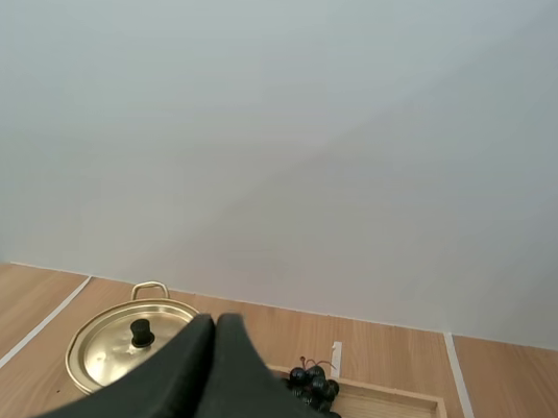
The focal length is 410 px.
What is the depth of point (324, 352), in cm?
58.0
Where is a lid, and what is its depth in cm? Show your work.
Pixel: (120, 338)
Endpoints: (70, 375), (171, 300)
Size in the image = √((171 − 70)² + (375 − 300)²) = 126 px
Actual size ≈ 15.7 cm
Depth = focal length × actual size / size in the image = 410 × 15.7 / 126 = 51.1 cm
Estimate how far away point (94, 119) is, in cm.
58.3
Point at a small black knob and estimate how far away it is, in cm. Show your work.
Pixel: (143, 338)
Endpoints: (141, 319), (143, 346)
Size in the image = √((143 − 141)² + (346 − 319)²) = 27 px
Actual size ≈ 3.2 cm
Depth = focal length × actual size / size in the image = 410 × 3.2 / 27 = 48.6 cm
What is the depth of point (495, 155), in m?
0.483
